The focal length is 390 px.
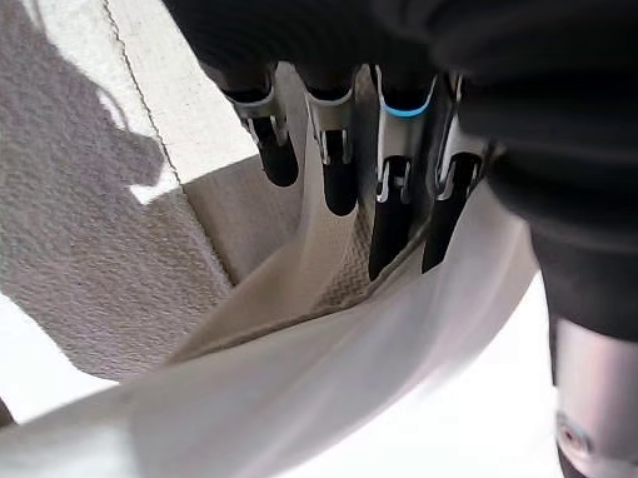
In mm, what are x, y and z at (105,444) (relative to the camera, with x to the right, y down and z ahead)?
(-57, 55, 103)

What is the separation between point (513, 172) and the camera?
2.66 inches

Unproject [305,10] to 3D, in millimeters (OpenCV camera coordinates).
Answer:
(-2, -36, 68)

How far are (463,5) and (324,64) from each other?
31 millimetres

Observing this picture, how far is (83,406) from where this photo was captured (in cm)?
11.0

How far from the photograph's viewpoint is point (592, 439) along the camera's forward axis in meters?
0.08

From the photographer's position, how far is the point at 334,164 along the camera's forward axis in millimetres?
171

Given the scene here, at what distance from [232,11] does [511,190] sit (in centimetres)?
5.6

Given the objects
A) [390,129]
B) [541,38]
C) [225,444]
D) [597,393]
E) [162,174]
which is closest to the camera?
[541,38]

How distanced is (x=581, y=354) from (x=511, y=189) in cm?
3.6

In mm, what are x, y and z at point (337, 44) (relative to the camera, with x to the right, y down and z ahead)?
(3, -33, 73)

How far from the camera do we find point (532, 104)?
0.06 meters

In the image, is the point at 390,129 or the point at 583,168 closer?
the point at 583,168

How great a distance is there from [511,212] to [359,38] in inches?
1.58

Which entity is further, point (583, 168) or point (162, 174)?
point (162, 174)

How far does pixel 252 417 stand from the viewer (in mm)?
107

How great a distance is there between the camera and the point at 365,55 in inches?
2.92

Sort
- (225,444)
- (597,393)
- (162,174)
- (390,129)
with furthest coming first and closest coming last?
(162,174) > (390,129) > (225,444) > (597,393)

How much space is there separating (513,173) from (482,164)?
0.194 ft

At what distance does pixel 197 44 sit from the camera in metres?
0.08

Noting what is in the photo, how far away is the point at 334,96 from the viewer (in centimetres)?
13.9

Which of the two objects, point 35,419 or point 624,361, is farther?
point 35,419

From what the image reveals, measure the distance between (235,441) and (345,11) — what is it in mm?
104
